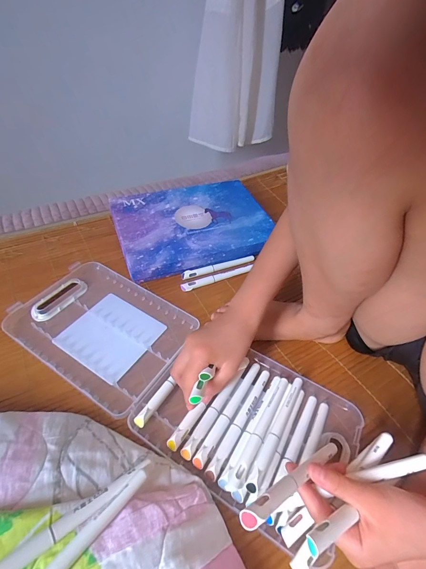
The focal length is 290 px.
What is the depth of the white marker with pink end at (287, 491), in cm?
23.0
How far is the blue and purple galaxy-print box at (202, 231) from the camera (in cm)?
51.1
